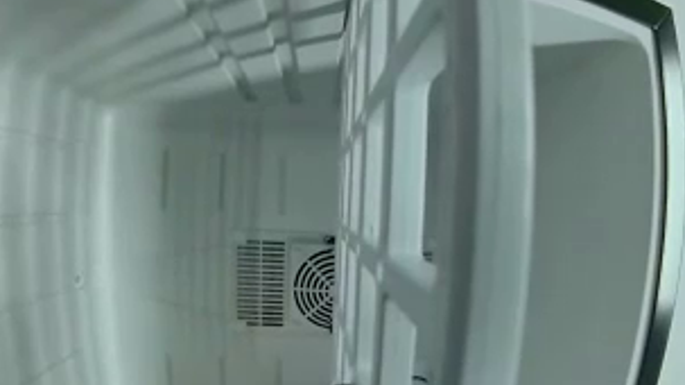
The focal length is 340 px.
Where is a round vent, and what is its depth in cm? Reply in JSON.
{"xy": [317, 272], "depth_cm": 32.9}
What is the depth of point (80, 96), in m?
0.253
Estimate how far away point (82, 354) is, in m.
0.279
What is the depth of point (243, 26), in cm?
17.0
